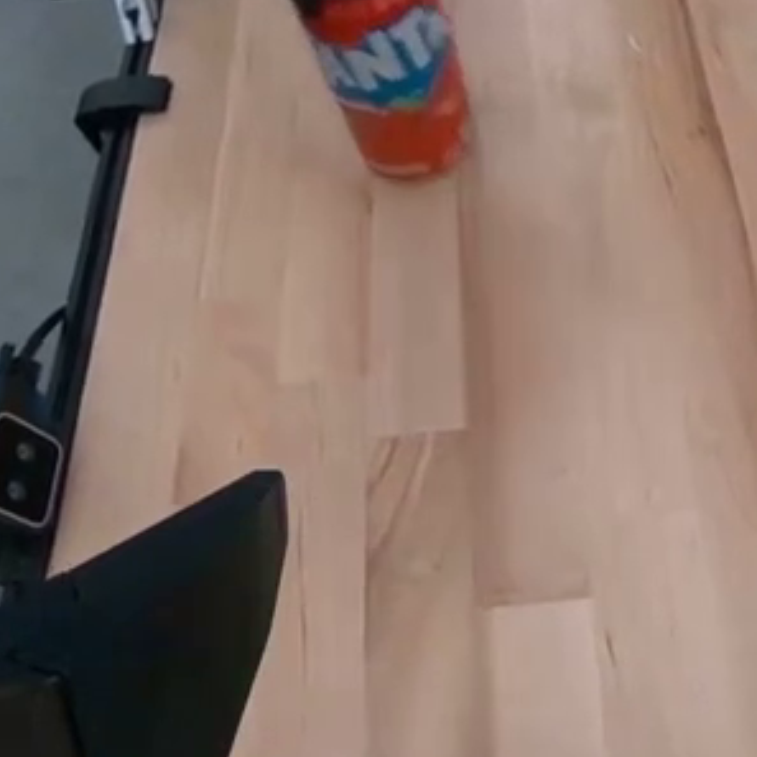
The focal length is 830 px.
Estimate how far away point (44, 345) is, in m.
0.436
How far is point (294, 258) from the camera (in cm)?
43.5
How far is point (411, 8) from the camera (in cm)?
35.3
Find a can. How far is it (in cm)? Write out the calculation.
Pixel: (381, 24)
Opposite edges: (321, 59), (449, 25)
Size in the image = sqrt((449 - 321)^2 + (59 - 25)^2) = 132 px
True size ≈ 6.0 cm
Depth = focal length * true size / size in the image = 830 * 6.0 / 132 = 37.7 cm
